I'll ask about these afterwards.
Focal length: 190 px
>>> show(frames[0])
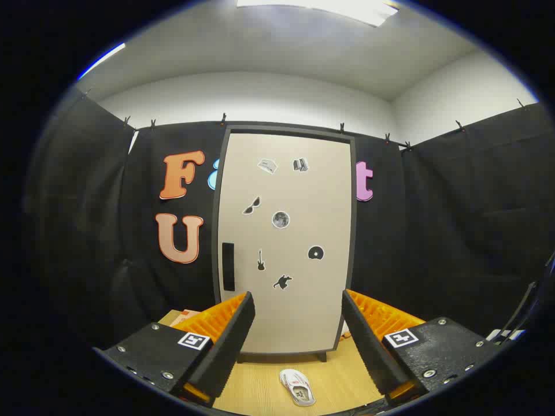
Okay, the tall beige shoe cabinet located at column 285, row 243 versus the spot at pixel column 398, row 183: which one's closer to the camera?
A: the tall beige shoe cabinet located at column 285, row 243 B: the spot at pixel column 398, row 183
A

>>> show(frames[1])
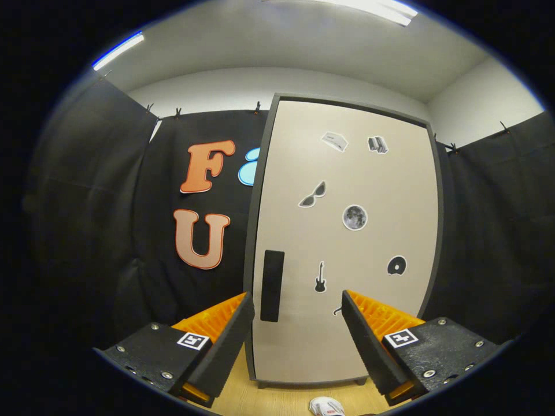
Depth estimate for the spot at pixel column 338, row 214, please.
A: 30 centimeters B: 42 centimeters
A

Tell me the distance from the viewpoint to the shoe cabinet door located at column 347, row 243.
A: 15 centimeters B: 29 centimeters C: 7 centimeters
B

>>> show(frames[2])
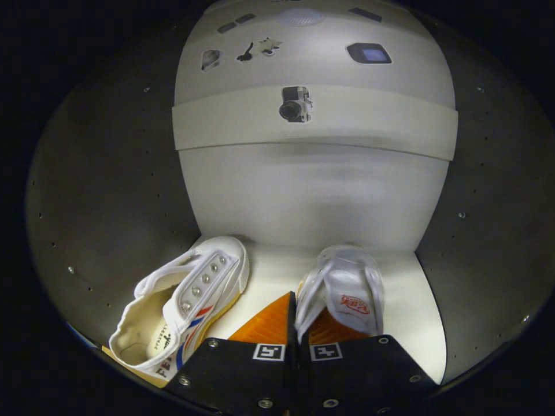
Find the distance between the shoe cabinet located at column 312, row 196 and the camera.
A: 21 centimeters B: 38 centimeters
A

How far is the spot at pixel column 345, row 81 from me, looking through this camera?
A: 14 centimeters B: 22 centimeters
A

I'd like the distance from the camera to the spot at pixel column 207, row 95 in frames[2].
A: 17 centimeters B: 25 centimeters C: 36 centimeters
A

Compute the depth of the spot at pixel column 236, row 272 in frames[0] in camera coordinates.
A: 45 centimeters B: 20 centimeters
A

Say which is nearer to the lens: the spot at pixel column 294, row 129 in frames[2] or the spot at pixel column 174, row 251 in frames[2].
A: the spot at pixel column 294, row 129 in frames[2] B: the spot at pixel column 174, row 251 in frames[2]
A

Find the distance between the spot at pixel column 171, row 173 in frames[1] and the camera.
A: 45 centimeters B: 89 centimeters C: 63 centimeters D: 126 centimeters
B

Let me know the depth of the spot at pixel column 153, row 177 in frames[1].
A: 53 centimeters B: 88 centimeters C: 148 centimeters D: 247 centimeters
B

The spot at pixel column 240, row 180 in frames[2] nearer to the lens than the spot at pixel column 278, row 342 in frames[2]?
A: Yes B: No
B

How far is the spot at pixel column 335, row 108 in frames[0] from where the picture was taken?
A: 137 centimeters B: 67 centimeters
A

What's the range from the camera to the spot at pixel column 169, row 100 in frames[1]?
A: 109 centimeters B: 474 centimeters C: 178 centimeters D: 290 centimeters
A

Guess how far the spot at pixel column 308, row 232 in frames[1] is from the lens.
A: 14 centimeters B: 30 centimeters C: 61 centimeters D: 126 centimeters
B

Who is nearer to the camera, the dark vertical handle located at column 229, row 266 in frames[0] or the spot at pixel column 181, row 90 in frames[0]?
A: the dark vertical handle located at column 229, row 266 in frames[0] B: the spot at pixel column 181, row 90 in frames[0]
A

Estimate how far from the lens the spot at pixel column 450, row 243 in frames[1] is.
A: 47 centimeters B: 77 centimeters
B

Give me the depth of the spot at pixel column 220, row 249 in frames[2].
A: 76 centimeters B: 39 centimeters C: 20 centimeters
C

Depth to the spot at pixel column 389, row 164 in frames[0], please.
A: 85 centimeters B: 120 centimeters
B

